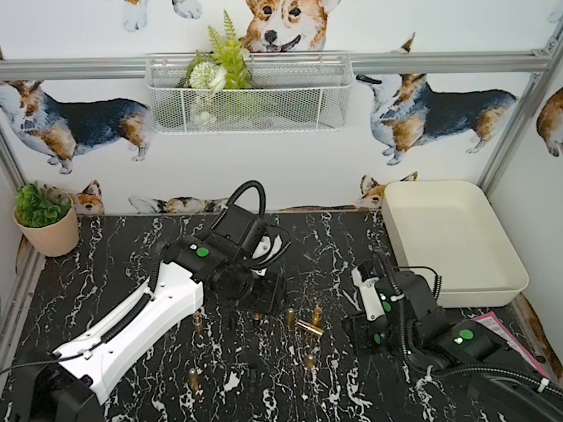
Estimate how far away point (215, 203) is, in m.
1.261
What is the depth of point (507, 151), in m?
1.106
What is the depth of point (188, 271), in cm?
56.4
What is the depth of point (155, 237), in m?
1.190
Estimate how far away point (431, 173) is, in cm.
120.0
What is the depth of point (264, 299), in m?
0.719
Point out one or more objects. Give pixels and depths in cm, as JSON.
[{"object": "fern and white flower", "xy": [219, 74], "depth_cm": 82.9}, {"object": "potted green plant", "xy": [47, 215], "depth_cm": 105.1}, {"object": "white wire basket", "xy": [203, 91], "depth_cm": 85.9}]
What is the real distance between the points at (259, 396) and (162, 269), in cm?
46.1
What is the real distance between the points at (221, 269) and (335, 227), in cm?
69.6
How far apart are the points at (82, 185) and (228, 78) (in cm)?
54.6
